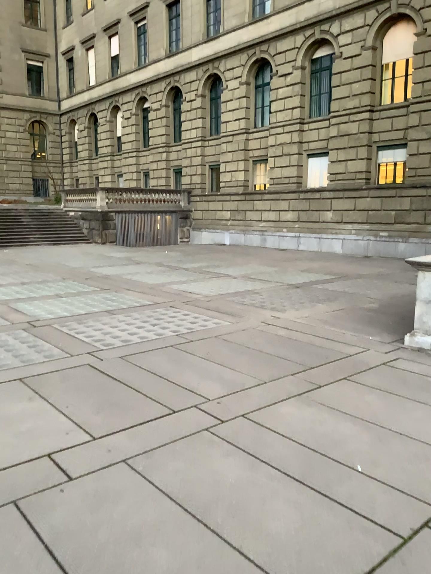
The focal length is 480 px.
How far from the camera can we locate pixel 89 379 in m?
4.80

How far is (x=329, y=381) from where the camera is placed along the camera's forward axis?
481cm

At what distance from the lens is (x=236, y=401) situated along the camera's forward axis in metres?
4.32

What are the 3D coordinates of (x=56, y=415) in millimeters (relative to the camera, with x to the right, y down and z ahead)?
(-1327, 1124, 3990)

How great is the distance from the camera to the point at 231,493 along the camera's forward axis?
2.92 meters

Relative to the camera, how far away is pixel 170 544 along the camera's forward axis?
8.05 ft

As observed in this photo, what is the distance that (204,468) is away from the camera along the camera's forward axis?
3.20m

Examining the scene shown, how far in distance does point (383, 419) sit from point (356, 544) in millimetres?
1636

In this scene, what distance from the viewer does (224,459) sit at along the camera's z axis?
3318 millimetres

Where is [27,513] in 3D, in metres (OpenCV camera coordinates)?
(-1.06, 1.31, 2.68)

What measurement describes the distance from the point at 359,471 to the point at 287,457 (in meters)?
0.49

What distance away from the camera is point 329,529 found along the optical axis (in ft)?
8.52

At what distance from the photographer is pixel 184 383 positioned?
187 inches

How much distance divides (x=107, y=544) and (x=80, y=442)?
1.20m

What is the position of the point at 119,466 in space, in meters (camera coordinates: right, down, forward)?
(-0.64, 1.25, 3.21)
